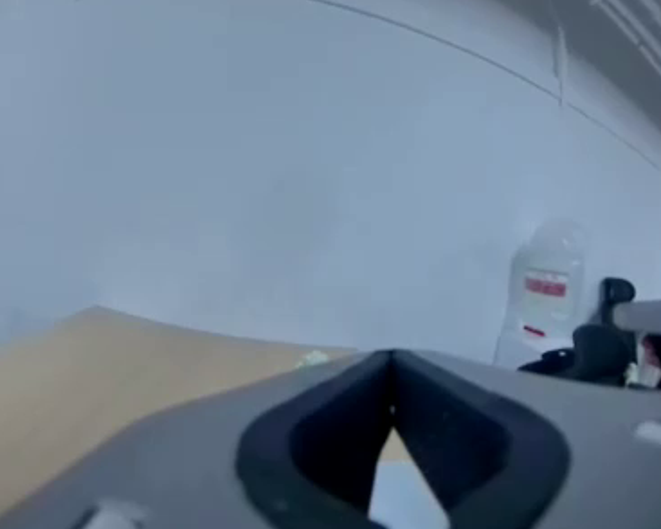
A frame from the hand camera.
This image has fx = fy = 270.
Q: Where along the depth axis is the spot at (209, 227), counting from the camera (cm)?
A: Approx. 96.7 cm.
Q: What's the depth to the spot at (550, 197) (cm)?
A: Approx. 121.7 cm.
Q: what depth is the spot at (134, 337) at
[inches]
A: Approx. 31.0 in.
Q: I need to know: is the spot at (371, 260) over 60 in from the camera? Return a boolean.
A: False
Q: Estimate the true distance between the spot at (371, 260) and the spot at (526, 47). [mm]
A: Approx. 1772 mm.
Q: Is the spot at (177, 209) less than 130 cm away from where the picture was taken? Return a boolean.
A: True
